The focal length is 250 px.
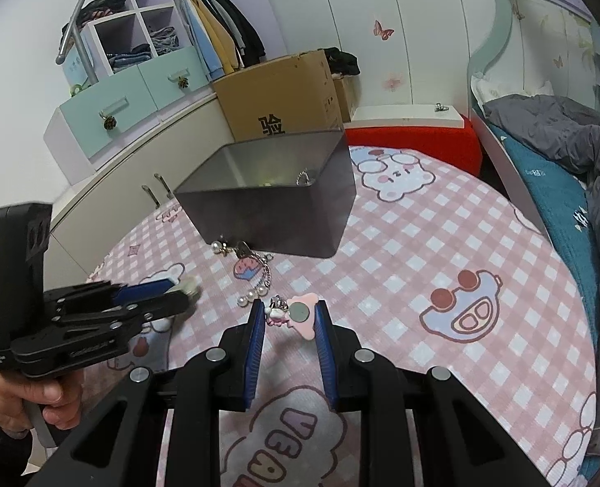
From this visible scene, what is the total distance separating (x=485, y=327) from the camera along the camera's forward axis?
12.1 centimetres

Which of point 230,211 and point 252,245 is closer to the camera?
point 230,211

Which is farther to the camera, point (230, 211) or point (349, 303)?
point (230, 211)

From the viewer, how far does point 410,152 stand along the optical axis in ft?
0.88

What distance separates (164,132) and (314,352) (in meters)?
0.94

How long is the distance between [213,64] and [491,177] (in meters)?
1.69

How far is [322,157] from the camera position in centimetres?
23.7

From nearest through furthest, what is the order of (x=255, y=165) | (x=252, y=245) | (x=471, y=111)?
(x=252, y=245) → (x=255, y=165) → (x=471, y=111)

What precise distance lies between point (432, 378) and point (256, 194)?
15.1 cm

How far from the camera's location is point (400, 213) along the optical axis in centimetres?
21.0

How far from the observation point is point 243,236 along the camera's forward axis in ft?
0.72

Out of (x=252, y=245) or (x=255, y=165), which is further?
(x=255, y=165)

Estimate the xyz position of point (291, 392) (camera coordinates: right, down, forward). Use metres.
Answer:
(-0.004, 0.087, 0.131)

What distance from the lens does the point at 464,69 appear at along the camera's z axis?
994 millimetres

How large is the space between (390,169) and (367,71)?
1428 mm

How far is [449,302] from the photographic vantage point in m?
0.14

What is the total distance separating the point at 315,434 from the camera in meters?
0.11

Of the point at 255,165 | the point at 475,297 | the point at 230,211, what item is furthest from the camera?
the point at 255,165

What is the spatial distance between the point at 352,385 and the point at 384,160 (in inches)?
10.09

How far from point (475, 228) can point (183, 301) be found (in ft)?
0.79

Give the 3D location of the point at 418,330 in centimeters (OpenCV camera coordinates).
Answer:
(7.3, 5.3, 13.7)

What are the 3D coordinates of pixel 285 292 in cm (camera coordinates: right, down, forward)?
(-1.0, 3.6, 18.5)

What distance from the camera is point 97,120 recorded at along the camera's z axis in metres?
0.59
